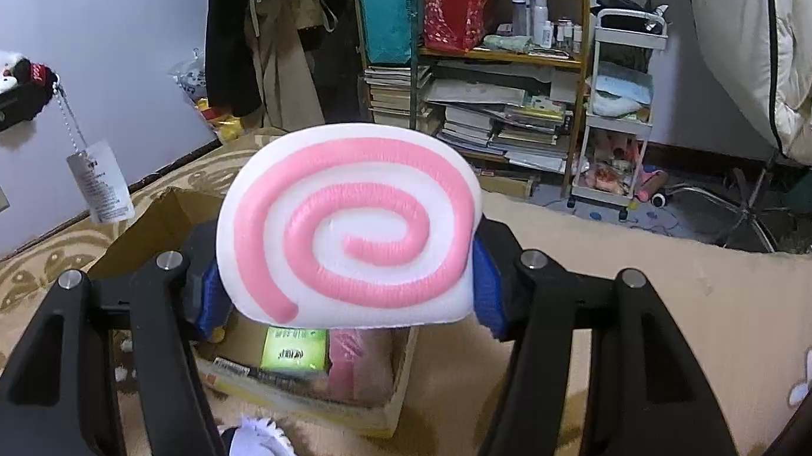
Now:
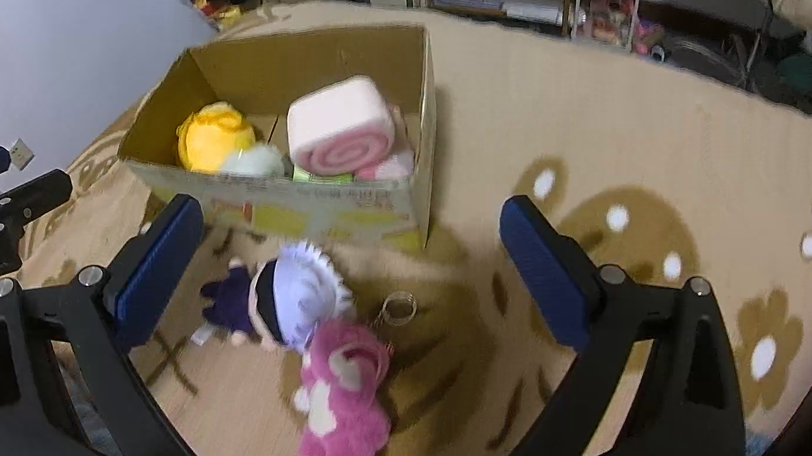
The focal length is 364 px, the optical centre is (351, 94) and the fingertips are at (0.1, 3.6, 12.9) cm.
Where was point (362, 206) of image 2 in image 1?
[331, 413]
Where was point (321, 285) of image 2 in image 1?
out of view
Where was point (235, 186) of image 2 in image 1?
[200, 364]
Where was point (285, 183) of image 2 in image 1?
[252, 382]
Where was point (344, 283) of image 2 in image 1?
out of view
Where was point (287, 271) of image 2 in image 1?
[244, 444]
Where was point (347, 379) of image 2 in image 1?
out of view
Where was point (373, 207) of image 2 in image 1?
[342, 415]
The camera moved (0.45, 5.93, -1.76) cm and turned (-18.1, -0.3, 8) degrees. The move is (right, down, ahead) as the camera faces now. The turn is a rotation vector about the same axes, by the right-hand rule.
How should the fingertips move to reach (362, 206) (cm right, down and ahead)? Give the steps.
Match in image 1: (331, 413)
Lens distortion: too large to triangulate
Estimated depth ≈ 21.7 cm
Right of the camera ≈ 0.7 cm
Down from the camera ≈ 6.9 cm
Offset = (right, down, depth) − fingertips = (0.7, 6.9, 21.7) − (0.1, 3.6, 12.9) = (0.6, 3.3, 8.8) cm
Between the fingers? no
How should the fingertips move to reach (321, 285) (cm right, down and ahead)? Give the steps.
Match in image 1: out of view, so can't triangulate
Estimated depth ≈ 22.5 cm
Right of the camera ≈ -2.1 cm
Down from the camera ≈ 13.1 cm
Offset = (right, down, depth) − fingertips = (-2.1, 13.1, 22.5) − (0.1, 3.6, 12.9) = (-2.2, 9.5, 9.6) cm
Between the fingers? no
